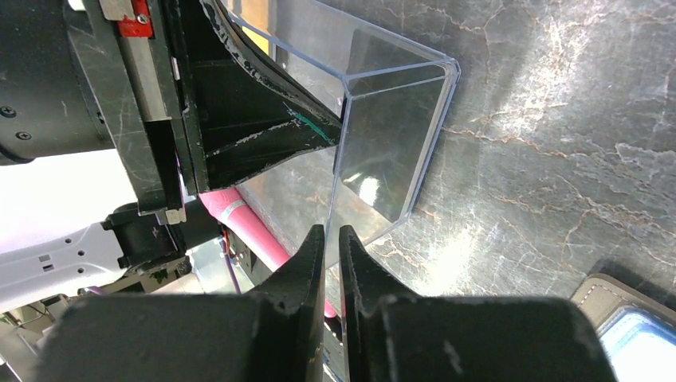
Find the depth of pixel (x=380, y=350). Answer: Approx. 3.3 cm
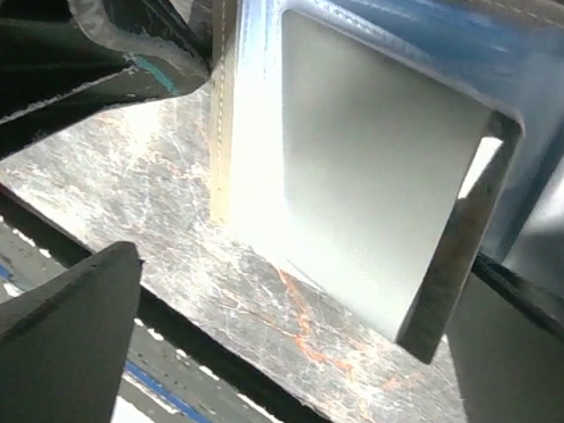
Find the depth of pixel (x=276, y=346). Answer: Approx. 23.9 cm
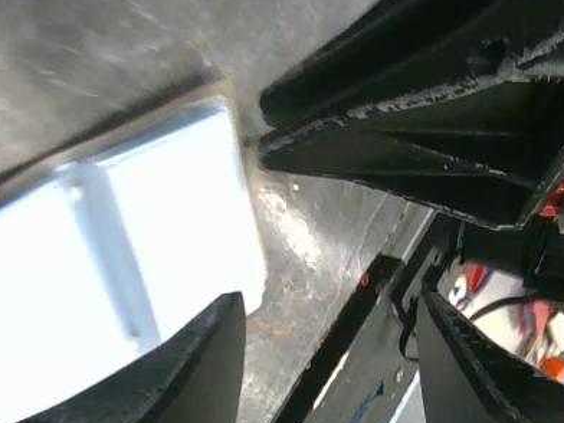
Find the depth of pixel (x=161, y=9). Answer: Approx. 24.0 cm
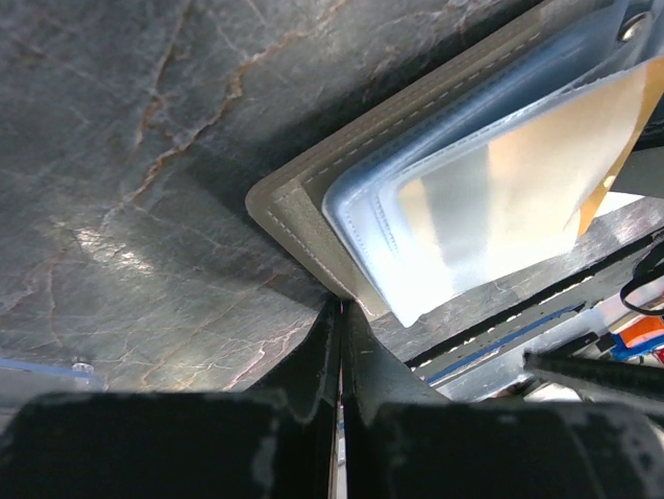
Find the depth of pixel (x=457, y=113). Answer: Approx. 8.2 cm
